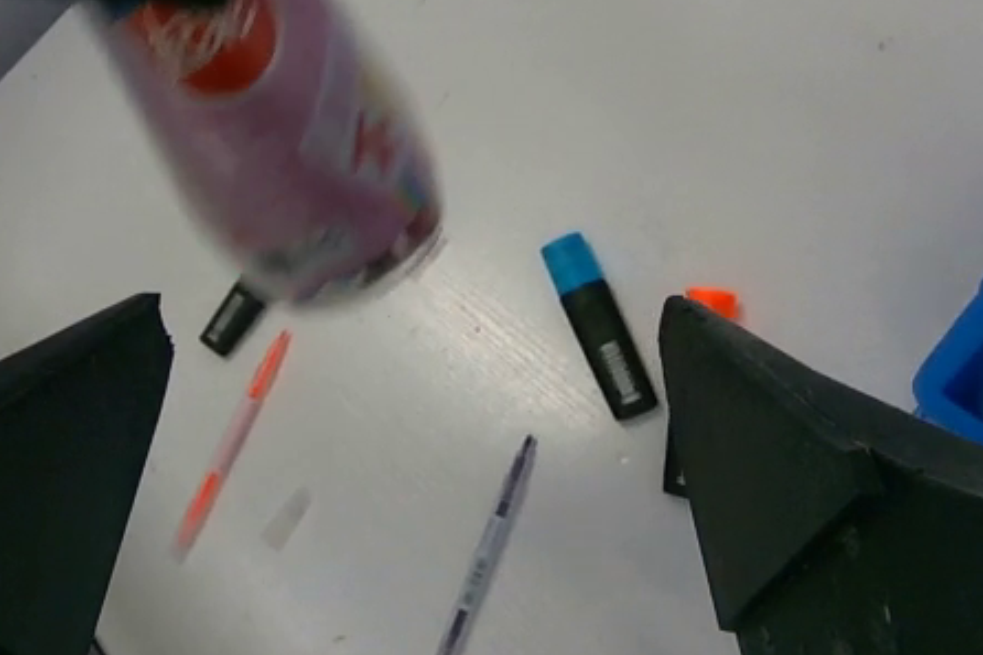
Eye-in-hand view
**Question:** How much reach is still needed along the approach axis to get level with the blue-capped highlighter? Give it in m. Answer in a sentence.
**Answer:** The blue-capped highlighter lies ahead of the gripper tips, along the gripper axis, by 0.191 m.

**Question:** Left or right of the gripper: the blue-capped highlighter? Answer in a sentence.
**Answer:** The side of the gripper that the blue-capped highlighter is on is the right.

**Question:** Relative to the hand, does the thin grey pen fall on the left or right? Answer in a sentence.
**Answer:** To reach the thin grey pen, the hand has to go right.

